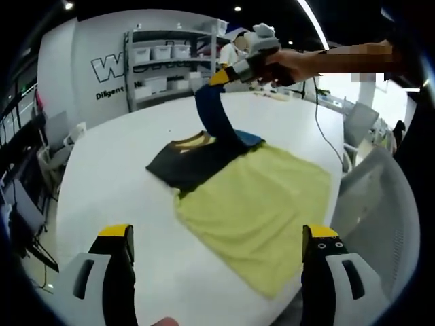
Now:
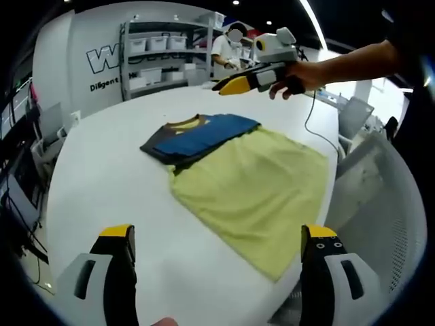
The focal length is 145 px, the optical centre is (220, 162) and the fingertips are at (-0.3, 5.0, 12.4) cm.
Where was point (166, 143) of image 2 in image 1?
[171, 163]
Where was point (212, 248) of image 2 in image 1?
[214, 270]
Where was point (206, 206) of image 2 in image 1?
[209, 230]
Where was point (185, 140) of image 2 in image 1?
[190, 160]
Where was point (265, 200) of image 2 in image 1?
[266, 222]
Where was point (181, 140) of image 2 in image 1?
[186, 159]
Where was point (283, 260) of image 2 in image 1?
[280, 280]
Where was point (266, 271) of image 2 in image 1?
[263, 290]
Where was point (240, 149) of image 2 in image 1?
[244, 169]
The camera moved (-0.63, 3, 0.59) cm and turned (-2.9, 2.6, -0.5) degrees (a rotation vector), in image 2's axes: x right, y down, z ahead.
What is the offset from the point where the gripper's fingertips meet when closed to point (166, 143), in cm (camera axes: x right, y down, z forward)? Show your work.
Match in image 1: (171, 163)
Lens distortion: too large to triangulate
Depth by eye ≈ 32.5 cm
Right of the camera ≈ -12.9 cm
Down from the camera ≈ -4.5 cm
Offset = (right, down, depth) − fingertips = (-12.9, -4.5, 32.5) − (-0.3, 5.0, 12.4) = (-12.6, -9.5, 20.1) cm
Between the fingers? no
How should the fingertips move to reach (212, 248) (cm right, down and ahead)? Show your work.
Match in image 1: (214, 270)
Lens distortion: too large to triangulate
Depth by eye ≈ 15.8 cm
Right of the camera ≈ -1.0 cm
Down from the camera ≈ 10.8 cm
Offset = (right, down, depth) − fingertips = (-1.0, 10.8, 15.8) − (-0.3, 5.0, 12.4) = (-0.7, 5.8, 3.4) cm
Between the fingers? no
